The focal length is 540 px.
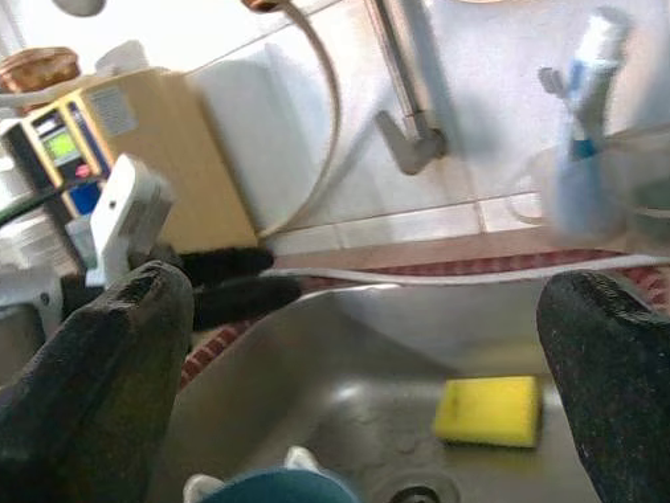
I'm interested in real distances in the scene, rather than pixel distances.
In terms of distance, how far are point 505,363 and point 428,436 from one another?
0.113 metres

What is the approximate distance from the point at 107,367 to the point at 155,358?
0.042 feet

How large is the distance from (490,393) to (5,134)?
66.8 centimetres

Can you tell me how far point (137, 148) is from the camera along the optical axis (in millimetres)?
604

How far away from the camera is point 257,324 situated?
0.616m

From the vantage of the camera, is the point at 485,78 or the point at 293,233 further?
the point at 293,233

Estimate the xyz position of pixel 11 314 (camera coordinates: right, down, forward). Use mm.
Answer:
(-170, 33, 278)

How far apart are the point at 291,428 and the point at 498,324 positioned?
0.890ft

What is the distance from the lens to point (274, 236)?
29.96 inches

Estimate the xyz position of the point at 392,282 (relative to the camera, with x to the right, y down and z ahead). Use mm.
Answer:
(62, 33, 570)

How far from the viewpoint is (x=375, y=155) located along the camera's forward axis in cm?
61.9

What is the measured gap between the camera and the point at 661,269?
401mm

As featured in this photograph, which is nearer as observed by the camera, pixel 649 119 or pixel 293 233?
pixel 649 119

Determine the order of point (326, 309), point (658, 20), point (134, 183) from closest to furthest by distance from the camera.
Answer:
1. point (134, 183)
2. point (658, 20)
3. point (326, 309)

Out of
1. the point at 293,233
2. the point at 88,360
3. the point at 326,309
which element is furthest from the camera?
the point at 293,233

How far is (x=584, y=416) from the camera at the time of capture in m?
0.084

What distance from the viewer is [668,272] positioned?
0.395 meters

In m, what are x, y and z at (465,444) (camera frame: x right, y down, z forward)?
(0.131, 0.194, 0.533)

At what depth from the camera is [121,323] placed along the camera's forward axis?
0.071 meters

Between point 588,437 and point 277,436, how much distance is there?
567 mm

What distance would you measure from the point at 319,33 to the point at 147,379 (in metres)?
0.572

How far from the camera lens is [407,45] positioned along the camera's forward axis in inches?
21.18
